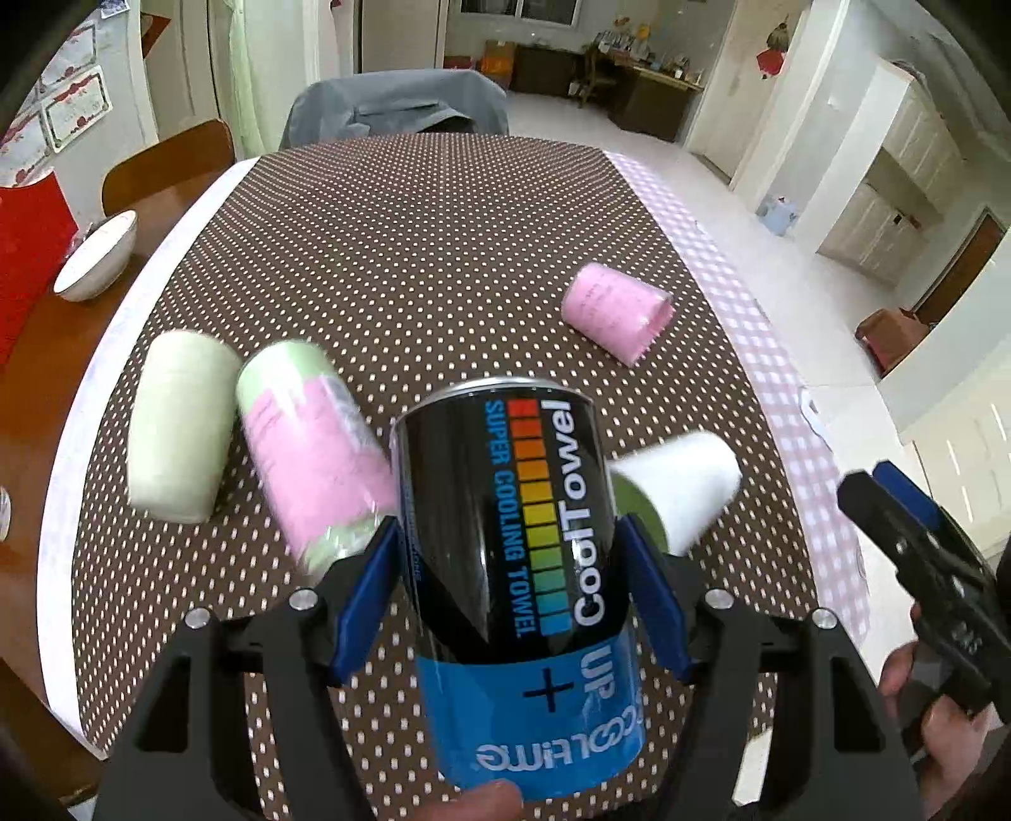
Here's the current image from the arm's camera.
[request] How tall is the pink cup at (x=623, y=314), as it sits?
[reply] I'd say 0.057 metres.
